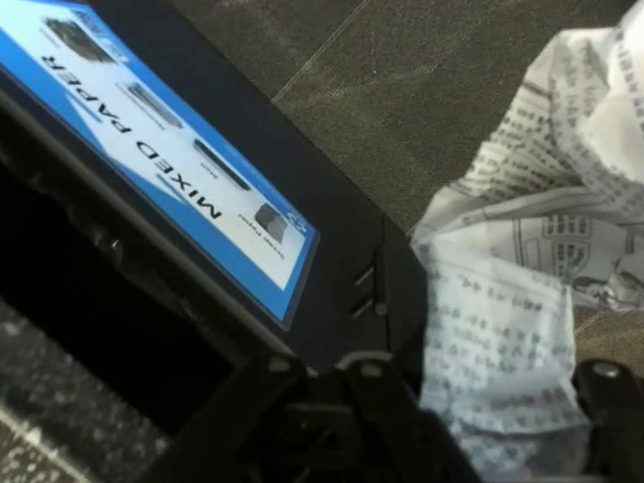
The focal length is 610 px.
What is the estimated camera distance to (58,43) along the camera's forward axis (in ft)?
1.399

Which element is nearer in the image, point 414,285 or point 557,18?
point 414,285

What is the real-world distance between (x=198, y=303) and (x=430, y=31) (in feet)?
2.342

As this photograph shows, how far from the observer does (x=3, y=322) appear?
0.186 m

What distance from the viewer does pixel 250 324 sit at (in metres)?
0.348

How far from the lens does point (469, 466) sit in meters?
0.089

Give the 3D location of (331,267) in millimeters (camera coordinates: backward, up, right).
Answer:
(-524, -22, 8)

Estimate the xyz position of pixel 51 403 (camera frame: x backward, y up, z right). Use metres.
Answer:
(-0.177, -0.047, -0.078)

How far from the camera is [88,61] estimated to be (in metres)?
0.441

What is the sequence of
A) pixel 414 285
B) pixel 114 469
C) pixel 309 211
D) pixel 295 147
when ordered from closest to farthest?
pixel 114 469 < pixel 309 211 < pixel 414 285 < pixel 295 147

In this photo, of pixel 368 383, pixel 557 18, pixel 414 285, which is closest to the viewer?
pixel 368 383

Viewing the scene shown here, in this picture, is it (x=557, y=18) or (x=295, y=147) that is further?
(x=557, y=18)

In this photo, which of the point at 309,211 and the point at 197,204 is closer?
the point at 197,204

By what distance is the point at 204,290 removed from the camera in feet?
1.129

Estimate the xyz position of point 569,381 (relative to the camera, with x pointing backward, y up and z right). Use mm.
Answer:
(-129, -30, 54)

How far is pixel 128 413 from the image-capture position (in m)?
0.196

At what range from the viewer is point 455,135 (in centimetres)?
96.0

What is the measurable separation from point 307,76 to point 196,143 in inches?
20.09

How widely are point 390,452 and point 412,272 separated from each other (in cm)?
67.9

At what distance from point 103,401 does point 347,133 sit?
823mm

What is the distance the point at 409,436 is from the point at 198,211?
1.037ft

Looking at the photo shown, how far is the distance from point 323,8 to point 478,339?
88.3cm

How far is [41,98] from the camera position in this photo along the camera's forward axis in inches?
13.72
